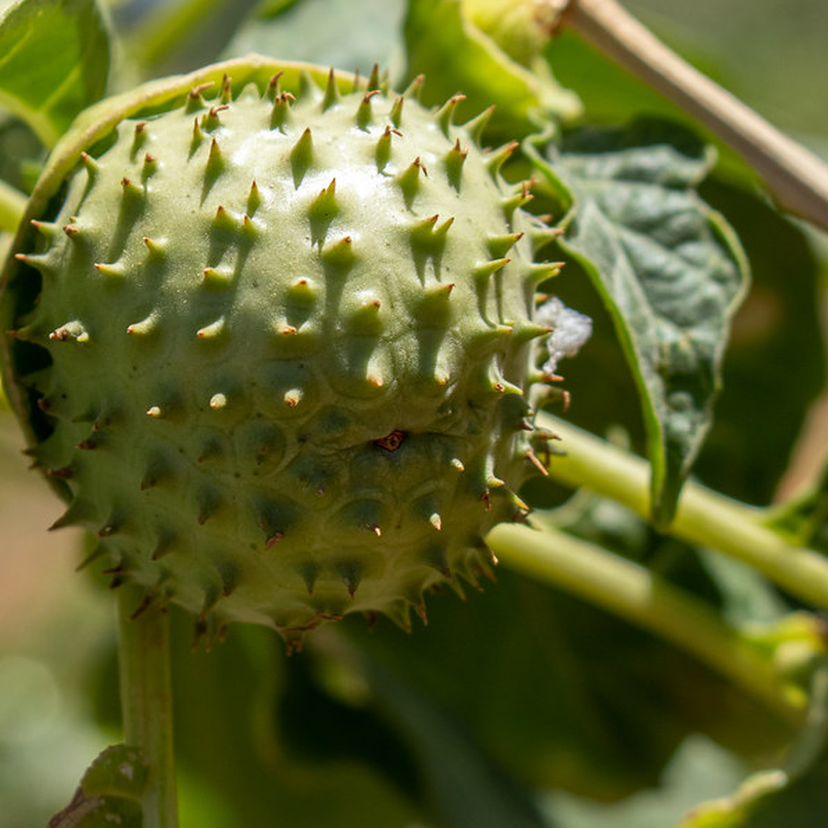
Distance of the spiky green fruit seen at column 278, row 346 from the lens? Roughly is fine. 117 mm.
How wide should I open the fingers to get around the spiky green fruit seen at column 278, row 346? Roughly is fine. 36 mm.
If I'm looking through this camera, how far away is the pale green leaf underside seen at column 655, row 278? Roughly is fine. 138 mm.
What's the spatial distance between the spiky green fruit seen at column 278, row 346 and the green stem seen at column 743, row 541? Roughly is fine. 57 mm.
